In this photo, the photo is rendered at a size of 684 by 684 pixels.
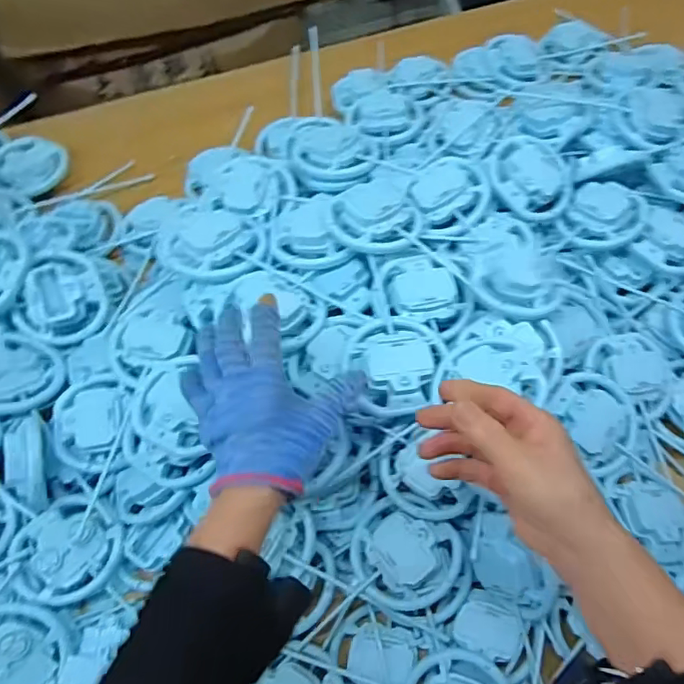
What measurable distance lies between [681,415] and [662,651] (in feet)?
1.10

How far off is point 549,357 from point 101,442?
1.526 ft

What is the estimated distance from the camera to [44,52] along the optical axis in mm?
1214

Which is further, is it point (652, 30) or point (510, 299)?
point (652, 30)

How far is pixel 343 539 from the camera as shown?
547 mm

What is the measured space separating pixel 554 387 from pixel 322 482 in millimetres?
244

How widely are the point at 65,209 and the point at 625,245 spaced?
0.72m

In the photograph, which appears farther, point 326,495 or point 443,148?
point 443,148

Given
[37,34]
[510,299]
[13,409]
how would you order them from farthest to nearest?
[37,34] > [13,409] > [510,299]

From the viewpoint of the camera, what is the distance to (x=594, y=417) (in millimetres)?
490

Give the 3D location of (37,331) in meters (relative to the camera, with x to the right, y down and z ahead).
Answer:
(-0.331, -0.006, 0.682)

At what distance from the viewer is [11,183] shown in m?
0.87

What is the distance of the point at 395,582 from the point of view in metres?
0.48

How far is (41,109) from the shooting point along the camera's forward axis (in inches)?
51.22

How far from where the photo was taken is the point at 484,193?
597mm

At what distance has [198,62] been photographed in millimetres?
1338

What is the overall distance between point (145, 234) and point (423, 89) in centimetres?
44.7

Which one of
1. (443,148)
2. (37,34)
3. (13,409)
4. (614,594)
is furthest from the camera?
(37,34)

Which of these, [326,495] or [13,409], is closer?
[326,495]

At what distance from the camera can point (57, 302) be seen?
0.68m

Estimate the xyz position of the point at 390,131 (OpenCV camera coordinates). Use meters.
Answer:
(0.072, -0.276, 0.743)

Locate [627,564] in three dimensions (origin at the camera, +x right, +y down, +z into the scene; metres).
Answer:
(0.168, 0.132, 0.284)

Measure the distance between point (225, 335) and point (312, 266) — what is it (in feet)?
0.57
